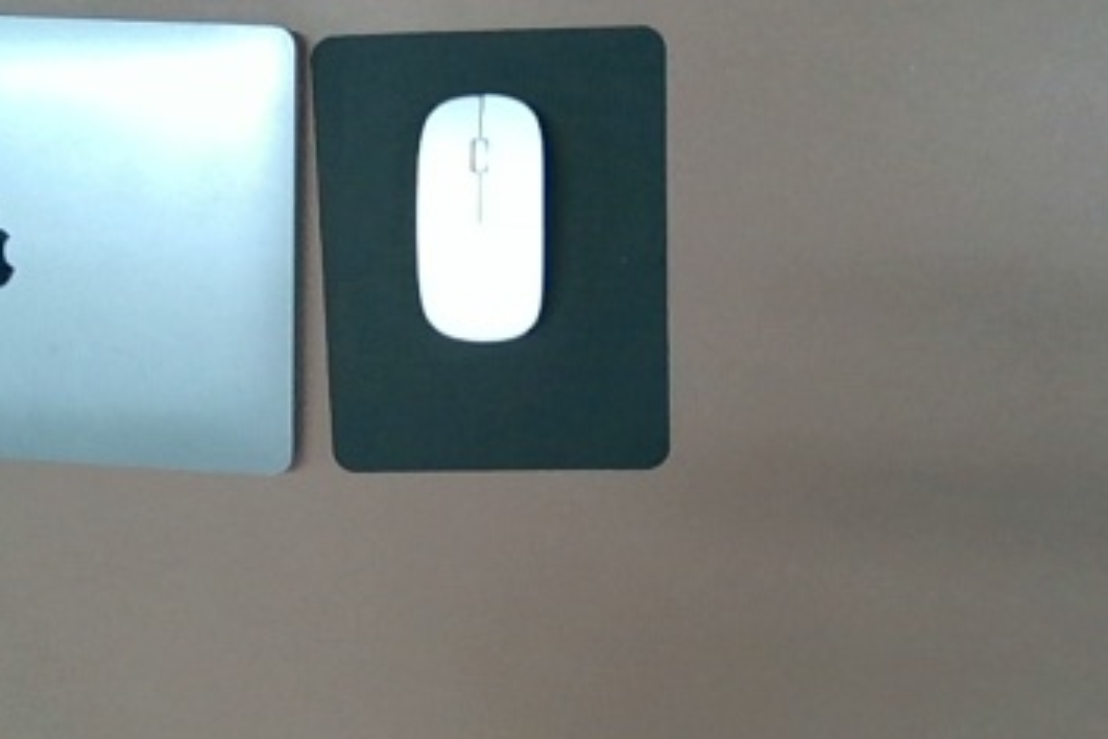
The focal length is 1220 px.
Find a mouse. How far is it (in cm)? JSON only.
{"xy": [480, 214], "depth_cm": 55.8}
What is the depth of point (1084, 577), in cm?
59.0
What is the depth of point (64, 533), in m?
0.608
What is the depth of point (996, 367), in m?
0.574
